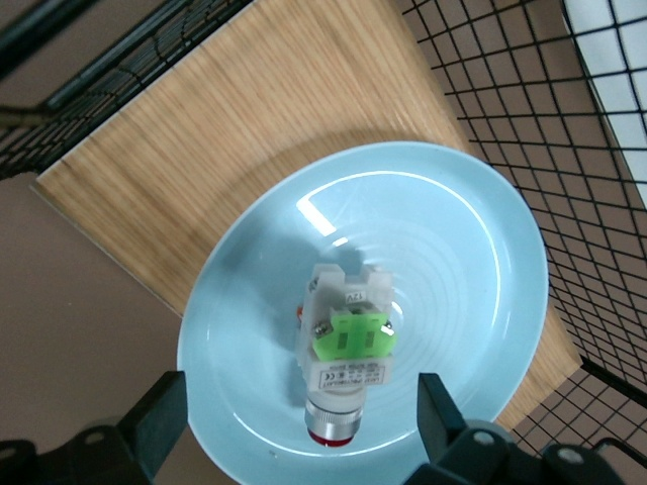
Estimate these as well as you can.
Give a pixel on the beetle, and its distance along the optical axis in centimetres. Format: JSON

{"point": null, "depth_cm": null}

Where in the image can you see the plate? Format: JSON

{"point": [455, 253]}

Is the button at pixel 349,349 sitting left or right of the fingertips? Format: JSON

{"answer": "right"}

